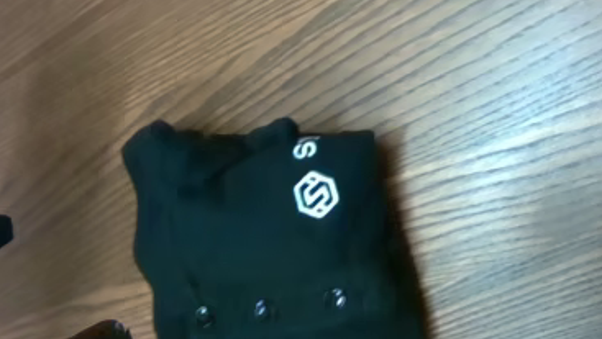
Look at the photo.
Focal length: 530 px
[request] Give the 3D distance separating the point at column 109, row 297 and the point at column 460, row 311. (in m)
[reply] Roughly 0.288m.
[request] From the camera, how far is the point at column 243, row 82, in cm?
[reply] Roughly 38.5cm.
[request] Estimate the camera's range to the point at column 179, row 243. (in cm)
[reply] Roughly 32.4cm.
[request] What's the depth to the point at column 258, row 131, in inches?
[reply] Roughly 12.7in.
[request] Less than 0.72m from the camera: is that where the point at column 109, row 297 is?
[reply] Yes.
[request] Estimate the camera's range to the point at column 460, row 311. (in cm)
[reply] Roughly 31.6cm.
